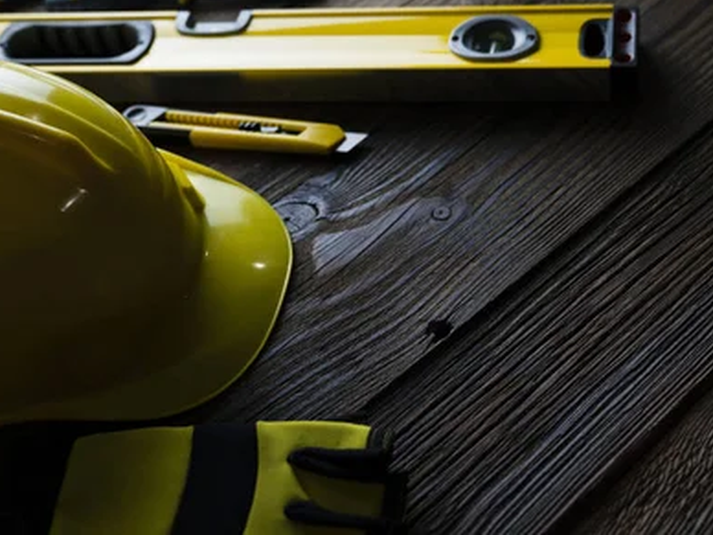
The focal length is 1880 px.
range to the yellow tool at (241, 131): 4.2ft
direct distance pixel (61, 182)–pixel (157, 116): 0.7ft
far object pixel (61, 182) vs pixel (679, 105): pixel (679, 105)
